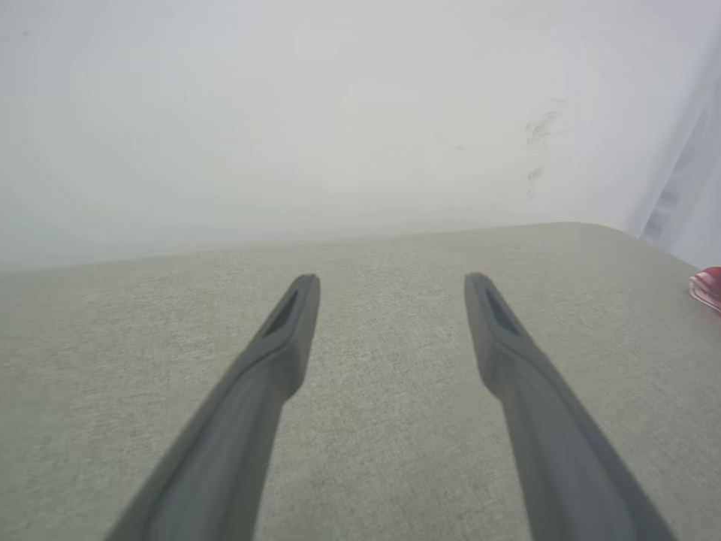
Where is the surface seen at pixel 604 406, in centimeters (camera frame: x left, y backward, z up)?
(-16.4, -23.1, -9.3)

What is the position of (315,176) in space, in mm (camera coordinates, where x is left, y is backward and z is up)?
(70, -578, 147)

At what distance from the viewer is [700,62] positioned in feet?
2.286

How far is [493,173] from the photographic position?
0.689 meters

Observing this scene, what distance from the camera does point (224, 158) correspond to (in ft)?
1.714

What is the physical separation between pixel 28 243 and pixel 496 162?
72.6 cm

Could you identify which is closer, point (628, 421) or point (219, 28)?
point (628, 421)

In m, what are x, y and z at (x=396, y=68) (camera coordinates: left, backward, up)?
(-0.052, -0.529, 0.300)

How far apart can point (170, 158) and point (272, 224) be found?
0.530ft

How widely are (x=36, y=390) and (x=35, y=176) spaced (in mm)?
364

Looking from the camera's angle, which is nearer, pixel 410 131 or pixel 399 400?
pixel 399 400

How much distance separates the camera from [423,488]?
0.185 meters

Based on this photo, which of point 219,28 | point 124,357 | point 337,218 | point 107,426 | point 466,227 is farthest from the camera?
point 466,227

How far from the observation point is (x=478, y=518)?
174 mm

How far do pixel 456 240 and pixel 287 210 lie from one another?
0.279 metres

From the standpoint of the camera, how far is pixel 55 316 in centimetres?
28.4

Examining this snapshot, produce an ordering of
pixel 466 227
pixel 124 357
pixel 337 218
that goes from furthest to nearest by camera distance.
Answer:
pixel 466 227, pixel 337 218, pixel 124 357

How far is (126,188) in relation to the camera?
0.502 m

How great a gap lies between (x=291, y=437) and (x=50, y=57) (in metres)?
0.485

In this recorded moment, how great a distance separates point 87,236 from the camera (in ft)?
1.696

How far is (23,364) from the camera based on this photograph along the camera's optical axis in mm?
241

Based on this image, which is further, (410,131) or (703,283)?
(410,131)

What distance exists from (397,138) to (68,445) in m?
0.536
